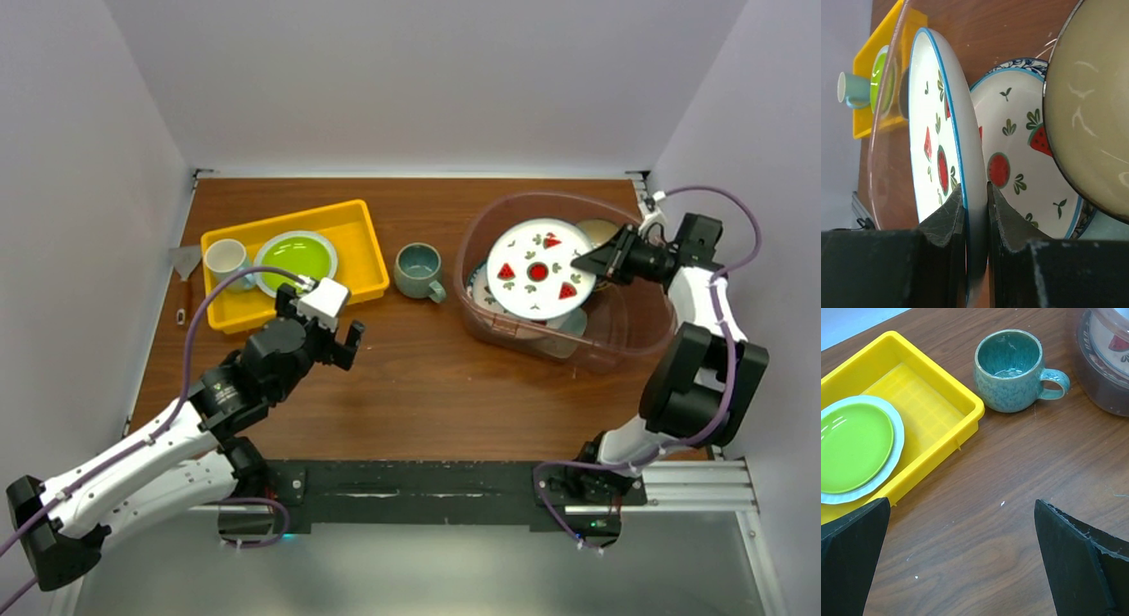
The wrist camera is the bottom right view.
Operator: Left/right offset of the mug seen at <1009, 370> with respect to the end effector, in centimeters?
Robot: 6.9 to the right
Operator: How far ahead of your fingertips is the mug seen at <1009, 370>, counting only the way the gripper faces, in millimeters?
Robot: 316
